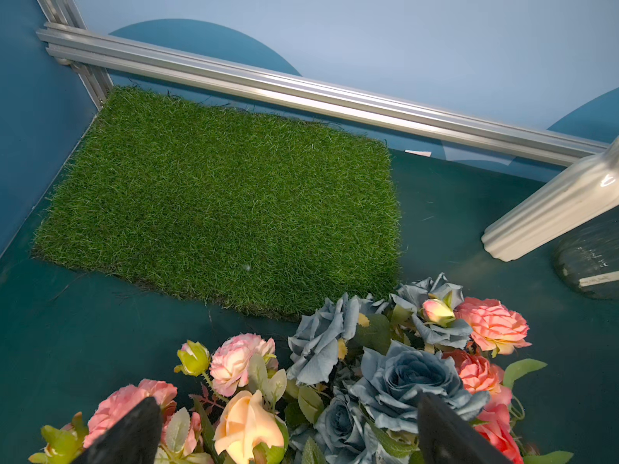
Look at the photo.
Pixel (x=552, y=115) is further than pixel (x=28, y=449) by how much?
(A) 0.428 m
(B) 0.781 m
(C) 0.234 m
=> (C)
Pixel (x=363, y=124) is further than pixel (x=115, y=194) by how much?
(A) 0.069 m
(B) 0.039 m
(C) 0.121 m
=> (C)
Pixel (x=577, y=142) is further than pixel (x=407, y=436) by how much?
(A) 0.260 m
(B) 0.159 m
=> (A)
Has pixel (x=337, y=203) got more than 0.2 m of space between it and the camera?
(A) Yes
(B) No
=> (A)
